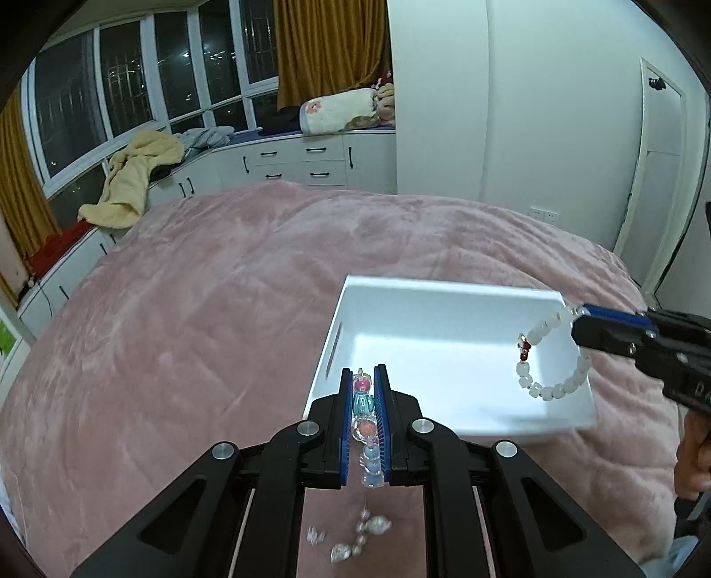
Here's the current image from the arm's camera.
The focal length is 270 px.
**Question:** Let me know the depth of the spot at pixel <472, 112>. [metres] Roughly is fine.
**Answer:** I'd say 0.81 metres.

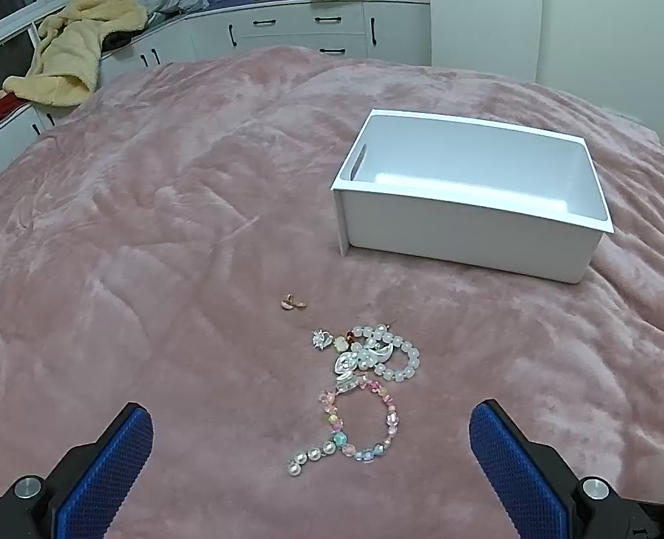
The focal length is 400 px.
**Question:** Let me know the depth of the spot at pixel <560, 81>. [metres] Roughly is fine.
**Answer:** I'd say 1.13 metres.

